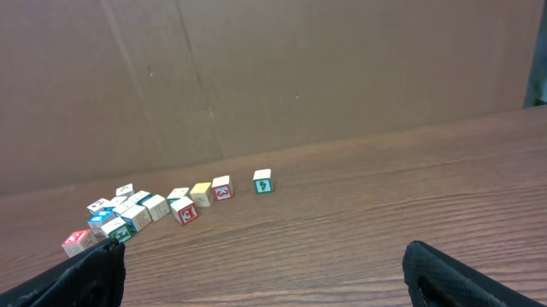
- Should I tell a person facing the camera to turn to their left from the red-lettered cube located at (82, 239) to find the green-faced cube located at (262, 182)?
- yes
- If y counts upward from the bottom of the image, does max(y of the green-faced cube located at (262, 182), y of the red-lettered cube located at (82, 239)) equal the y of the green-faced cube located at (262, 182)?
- yes
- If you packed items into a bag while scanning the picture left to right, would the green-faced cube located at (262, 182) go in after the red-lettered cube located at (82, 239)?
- yes
